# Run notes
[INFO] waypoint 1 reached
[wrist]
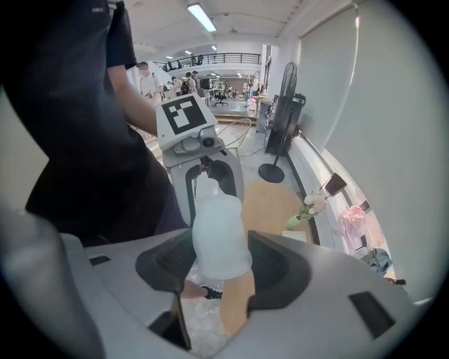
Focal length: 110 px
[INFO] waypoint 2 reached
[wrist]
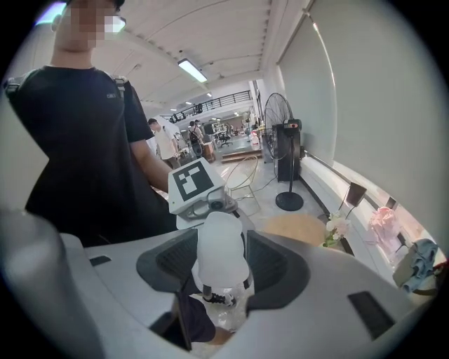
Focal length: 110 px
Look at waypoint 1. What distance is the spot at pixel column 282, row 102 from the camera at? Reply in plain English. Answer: I'd say 3.3 feet.
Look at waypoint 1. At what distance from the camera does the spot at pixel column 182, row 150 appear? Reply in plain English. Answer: I'd say 0.5 feet.
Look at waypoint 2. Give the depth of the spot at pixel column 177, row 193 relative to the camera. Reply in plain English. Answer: 0.5 feet.
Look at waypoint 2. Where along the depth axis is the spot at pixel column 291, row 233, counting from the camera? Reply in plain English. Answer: Roughly 2.0 feet.
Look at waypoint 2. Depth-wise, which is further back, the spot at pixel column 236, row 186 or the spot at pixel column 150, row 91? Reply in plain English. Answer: Farther: the spot at pixel column 150, row 91
